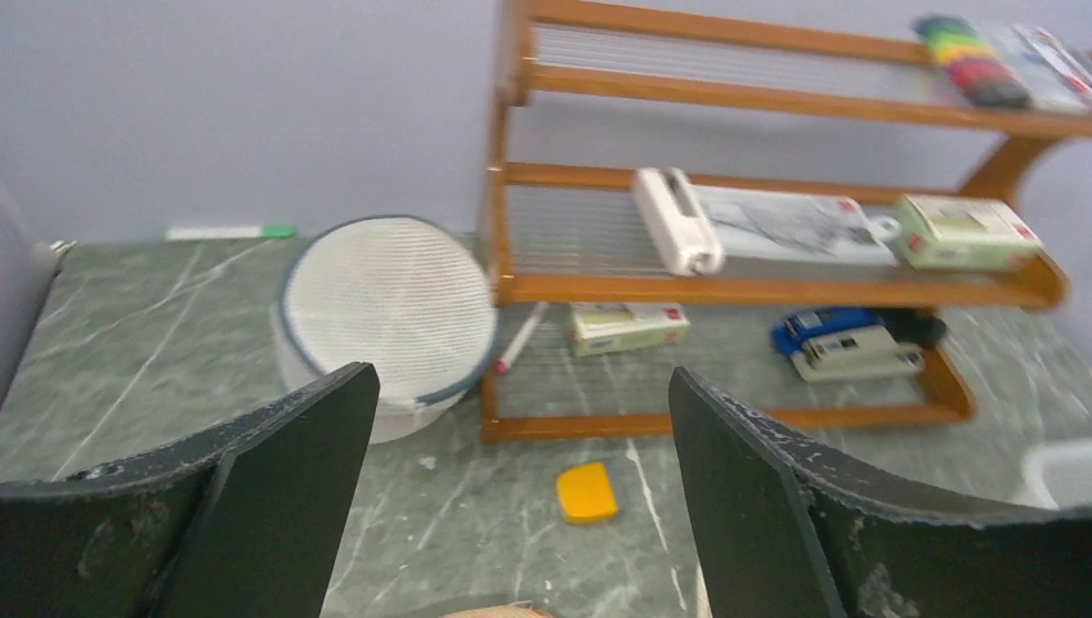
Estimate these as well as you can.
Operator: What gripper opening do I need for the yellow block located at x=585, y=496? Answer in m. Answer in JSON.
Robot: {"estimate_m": 0.042}
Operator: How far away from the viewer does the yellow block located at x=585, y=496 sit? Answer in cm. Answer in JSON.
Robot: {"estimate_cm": 44.3}
